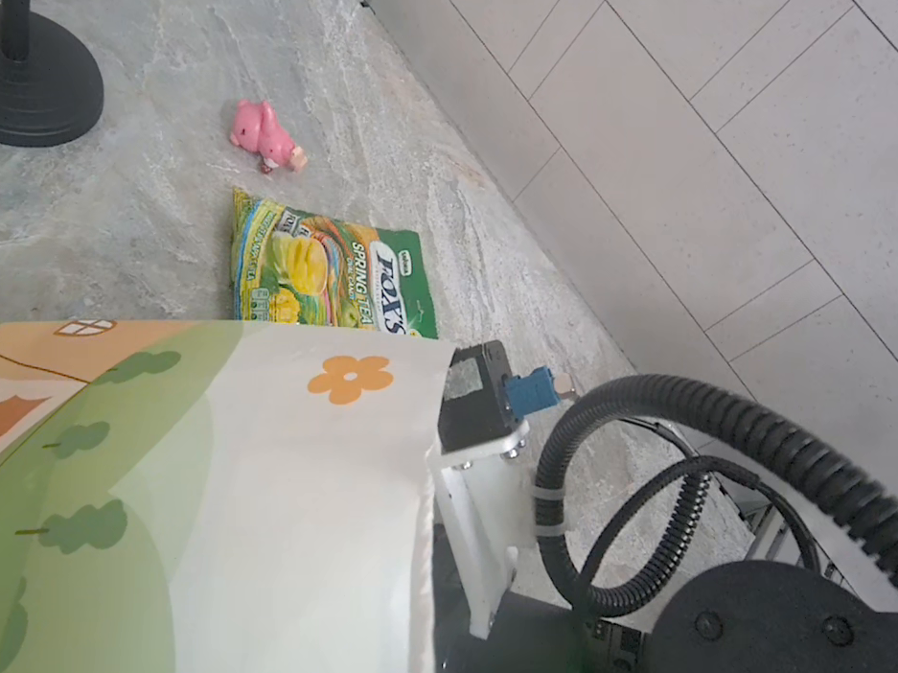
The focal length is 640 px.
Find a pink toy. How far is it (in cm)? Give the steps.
Position in the image: (260, 133)
Edges: (237, 105), (281, 165)
Span in the image = √((281 − 237)² + (165 − 105)²) = 74 px
Actual span ≈ 5.8 cm
Depth = focal length × actual span / span in the image = 640 × 5.8 / 74 = 50.2 cm
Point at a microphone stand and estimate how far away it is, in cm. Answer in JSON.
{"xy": [11, 78], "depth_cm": 44.6}
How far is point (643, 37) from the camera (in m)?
0.591
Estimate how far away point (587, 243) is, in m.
0.696
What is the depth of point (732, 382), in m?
0.643
